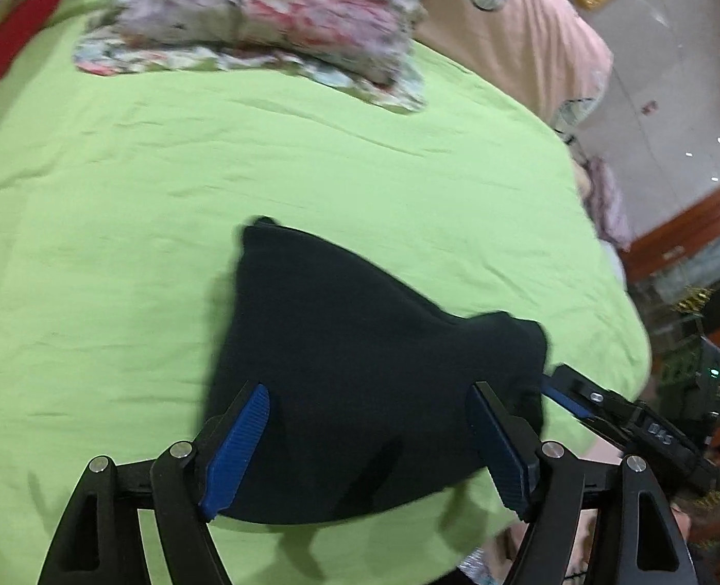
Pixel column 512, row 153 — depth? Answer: 51.1 centimetres.
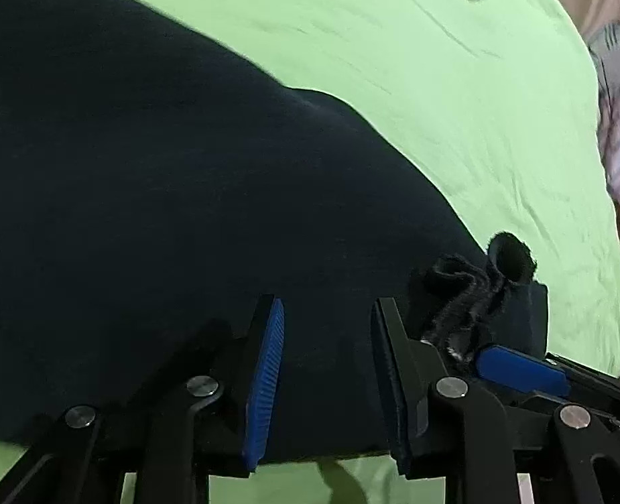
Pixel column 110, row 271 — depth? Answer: 12.3 centimetres.
